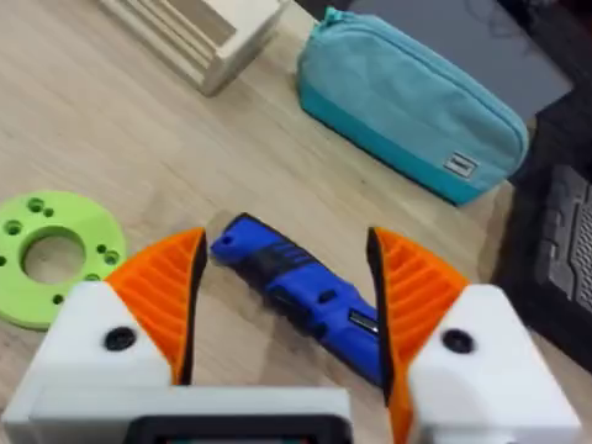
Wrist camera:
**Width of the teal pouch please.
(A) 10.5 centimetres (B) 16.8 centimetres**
(A)

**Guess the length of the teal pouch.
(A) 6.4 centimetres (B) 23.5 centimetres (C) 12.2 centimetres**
(B)

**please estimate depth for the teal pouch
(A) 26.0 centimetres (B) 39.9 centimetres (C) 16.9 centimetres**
(B)

